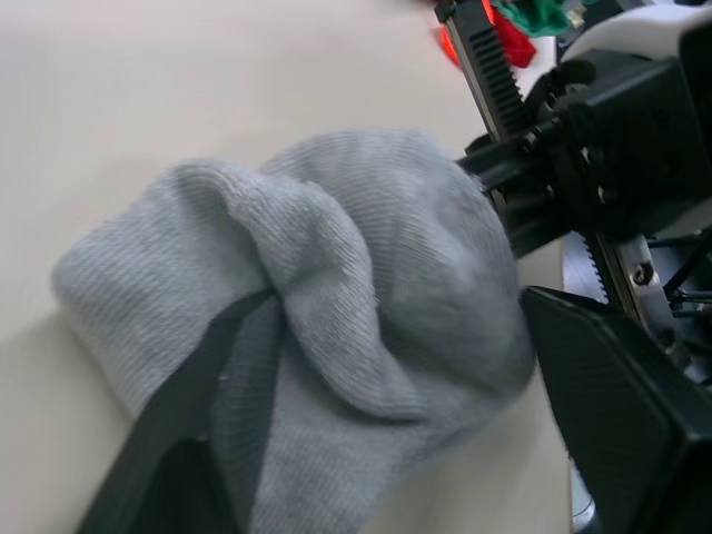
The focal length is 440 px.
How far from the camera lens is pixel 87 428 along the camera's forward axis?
0.081 metres

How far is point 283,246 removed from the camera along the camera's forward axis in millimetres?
92

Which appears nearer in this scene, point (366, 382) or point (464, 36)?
point (366, 382)

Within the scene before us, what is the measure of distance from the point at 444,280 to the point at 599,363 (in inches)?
1.17

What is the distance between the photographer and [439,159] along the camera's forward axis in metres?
0.101

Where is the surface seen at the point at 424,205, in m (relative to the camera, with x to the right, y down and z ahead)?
(0.015, -0.014, 0.097)

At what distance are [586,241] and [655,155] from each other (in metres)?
0.029

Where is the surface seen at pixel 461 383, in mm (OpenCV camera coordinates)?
(25, 27, 104)

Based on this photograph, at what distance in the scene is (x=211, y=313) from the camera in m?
0.089

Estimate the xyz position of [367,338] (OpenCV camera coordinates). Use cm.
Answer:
(0.2, 1.5, 9.1)

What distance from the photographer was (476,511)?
12.8cm

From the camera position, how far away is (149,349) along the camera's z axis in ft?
0.275

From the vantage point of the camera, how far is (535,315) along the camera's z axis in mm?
98

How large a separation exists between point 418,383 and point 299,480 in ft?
0.112

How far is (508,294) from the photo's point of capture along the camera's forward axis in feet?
0.347

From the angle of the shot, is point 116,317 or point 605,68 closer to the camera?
point 116,317

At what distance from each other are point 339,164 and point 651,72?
7.2cm

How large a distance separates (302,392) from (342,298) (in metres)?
0.022

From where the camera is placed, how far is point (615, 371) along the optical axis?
0.218ft
